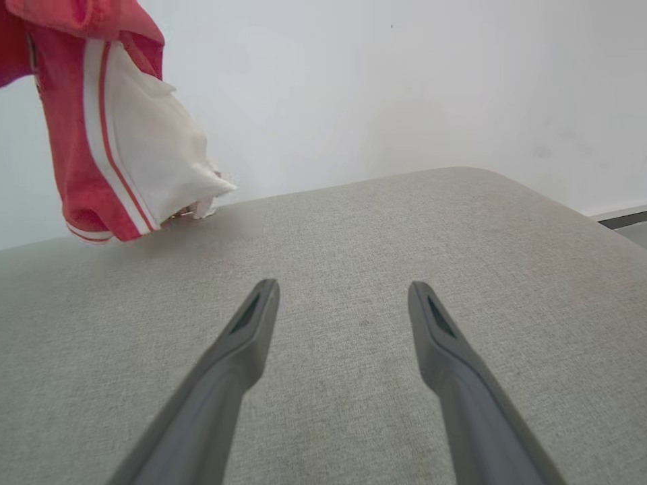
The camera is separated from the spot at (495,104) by 639 mm.
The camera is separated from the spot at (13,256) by 400 mm.
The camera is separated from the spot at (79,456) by 173 mm.
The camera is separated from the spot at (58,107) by 226 mm.
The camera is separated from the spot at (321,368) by 200 mm.
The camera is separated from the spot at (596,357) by 183 mm.
